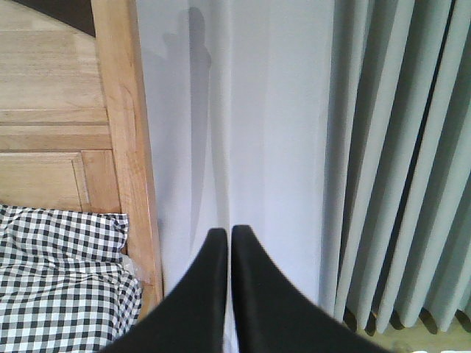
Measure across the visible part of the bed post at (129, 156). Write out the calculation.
Actual size ≈ 7.0 cm
Opposite edges: (114, 158), (149, 154)
Apparent size = √((149 - 114)² + (158 - 154)²) = 35 px
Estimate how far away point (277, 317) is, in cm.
6.9
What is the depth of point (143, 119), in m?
0.72
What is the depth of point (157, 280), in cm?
87.0
